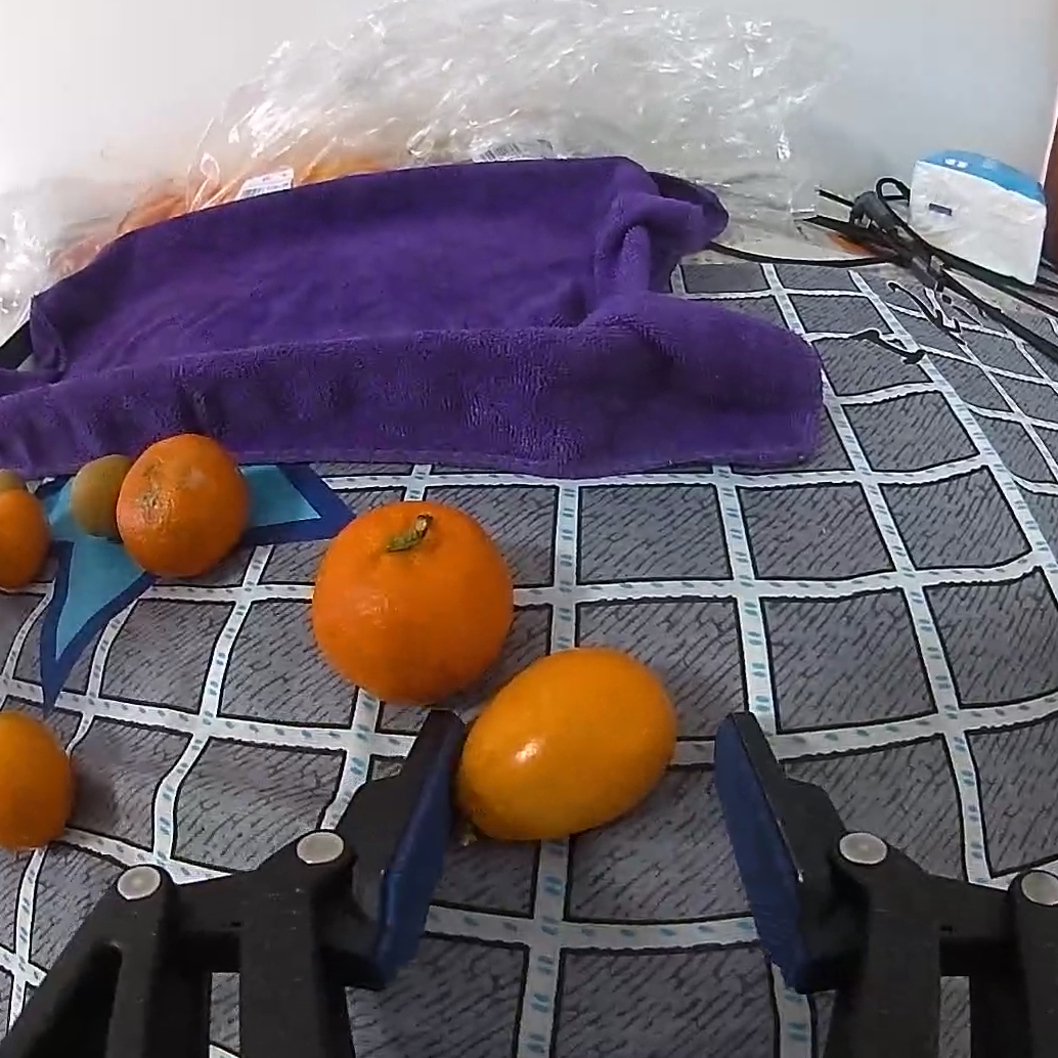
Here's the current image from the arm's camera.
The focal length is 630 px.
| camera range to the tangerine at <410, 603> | 11.0 centimetres. |
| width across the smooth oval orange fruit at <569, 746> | 4.2 centimetres. |
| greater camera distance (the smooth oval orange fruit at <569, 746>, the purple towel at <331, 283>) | The purple towel. |
